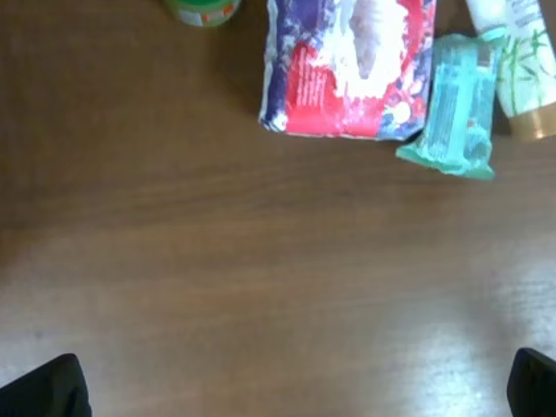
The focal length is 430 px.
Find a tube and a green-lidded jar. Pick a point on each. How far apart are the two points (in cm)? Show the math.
Tube: at (503, 4), depth ≈ 35.1 cm
Green-lidded jar: at (203, 4), depth ≈ 28.9 cm
Gap across the image ≈ 23.5 cm
Depth gap = 35.1 - 28.9 = 6.2 cm
Distance = √(gap across the image² + depth gap²) = √(23.5² + 6.2²) = 24.3 cm
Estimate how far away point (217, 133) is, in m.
0.370
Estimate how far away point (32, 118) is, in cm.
34.8
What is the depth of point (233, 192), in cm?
38.0
